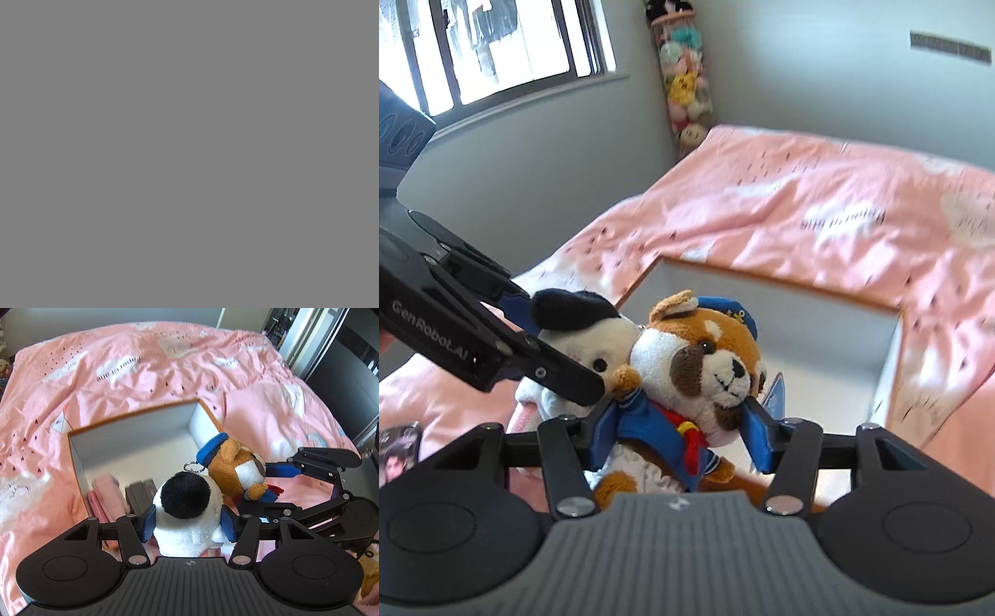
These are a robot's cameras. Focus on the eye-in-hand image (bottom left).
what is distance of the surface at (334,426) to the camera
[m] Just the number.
0.583
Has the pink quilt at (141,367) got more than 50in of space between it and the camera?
No
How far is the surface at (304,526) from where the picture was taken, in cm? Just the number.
7.8
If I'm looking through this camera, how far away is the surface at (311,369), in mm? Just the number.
1460
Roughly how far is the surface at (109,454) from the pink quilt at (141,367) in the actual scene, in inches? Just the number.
13.4
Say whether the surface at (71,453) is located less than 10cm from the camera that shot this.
No
